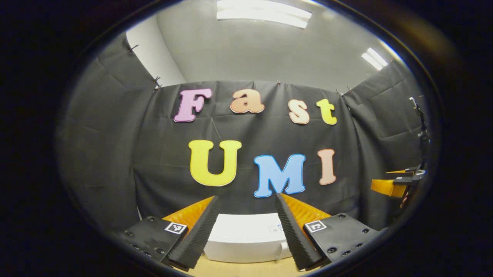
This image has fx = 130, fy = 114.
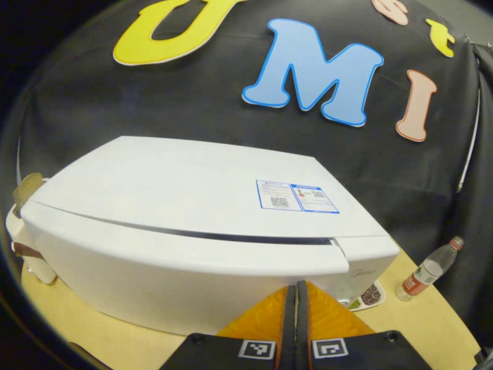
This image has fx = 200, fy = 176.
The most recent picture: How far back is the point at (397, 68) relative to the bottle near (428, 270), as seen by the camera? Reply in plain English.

The point at (397, 68) is farther by 13.7 cm.

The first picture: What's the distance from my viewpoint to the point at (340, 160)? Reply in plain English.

The camera is 80.0 cm from the point at (340, 160).

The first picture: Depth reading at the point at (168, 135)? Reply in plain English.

I'd estimate 76.8 cm.

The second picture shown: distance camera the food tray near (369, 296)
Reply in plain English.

That's 34.5 cm.

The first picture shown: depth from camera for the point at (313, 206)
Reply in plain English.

The depth is 69.1 cm.

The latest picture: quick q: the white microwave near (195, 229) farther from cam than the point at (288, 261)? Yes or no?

yes

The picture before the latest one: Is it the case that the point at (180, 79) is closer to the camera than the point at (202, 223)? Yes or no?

no

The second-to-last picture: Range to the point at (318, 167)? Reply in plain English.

79.2 cm.

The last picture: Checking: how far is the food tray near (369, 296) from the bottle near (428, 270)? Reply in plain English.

Straight line: 16.4 cm.

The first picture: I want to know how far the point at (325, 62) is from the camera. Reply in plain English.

151.7 cm from the camera.

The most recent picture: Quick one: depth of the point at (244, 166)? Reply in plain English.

I'd say 28.8 cm.

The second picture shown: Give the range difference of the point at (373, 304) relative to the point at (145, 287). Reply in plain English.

The point at (373, 304) sits 18.2 cm further back.

